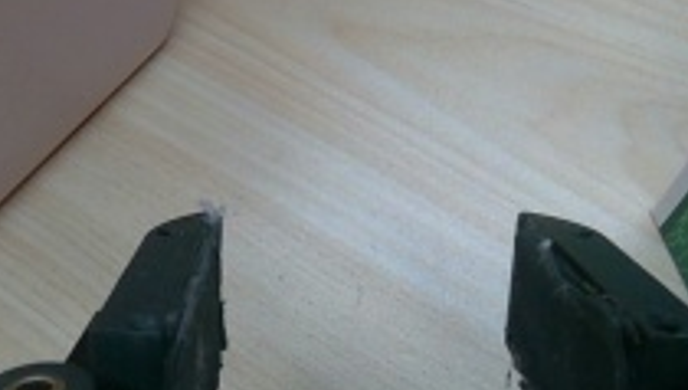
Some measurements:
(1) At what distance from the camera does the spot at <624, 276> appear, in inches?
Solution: The depth is 3.2 inches.
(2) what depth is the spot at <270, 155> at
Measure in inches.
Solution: It's about 6.7 inches away.
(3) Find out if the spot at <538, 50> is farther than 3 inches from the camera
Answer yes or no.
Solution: yes
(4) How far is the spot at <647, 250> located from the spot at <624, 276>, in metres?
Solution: About 0.085 metres, straight-line.
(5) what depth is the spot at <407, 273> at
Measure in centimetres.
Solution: Its depth is about 15.5 centimetres.
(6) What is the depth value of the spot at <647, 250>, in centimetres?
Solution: Around 15.8 centimetres.
